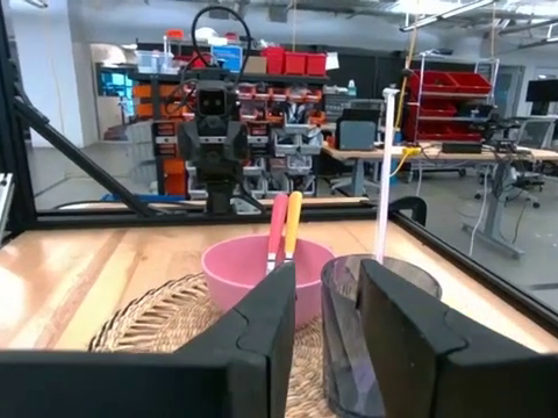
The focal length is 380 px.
> So which is further, the pink handle at 277,226 or the surface at 141,180?
I think the surface at 141,180.
> So which is further, the surface at 314,285 or the surface at 392,51?
I think the surface at 392,51.
> So which is further, the surface at 437,215 or the surface at 492,258?
I think the surface at 437,215.
